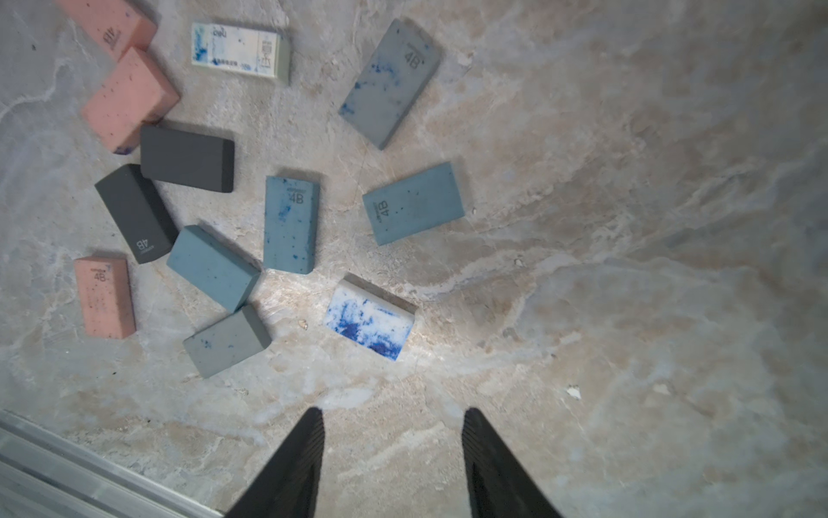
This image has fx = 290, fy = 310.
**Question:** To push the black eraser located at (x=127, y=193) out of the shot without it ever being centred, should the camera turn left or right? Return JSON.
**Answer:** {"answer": "right"}

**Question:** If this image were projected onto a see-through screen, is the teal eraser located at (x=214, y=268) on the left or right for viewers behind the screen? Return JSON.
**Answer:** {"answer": "right"}

